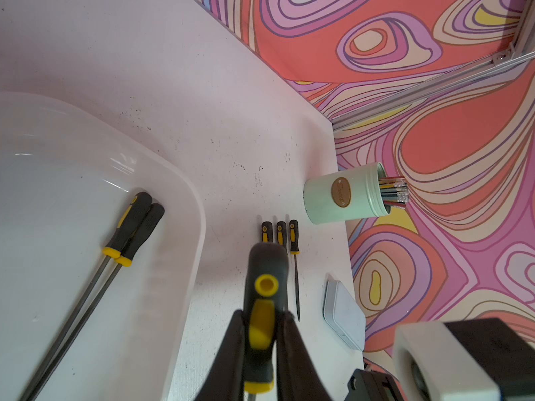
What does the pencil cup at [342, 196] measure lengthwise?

15 cm

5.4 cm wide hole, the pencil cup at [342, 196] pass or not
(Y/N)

N

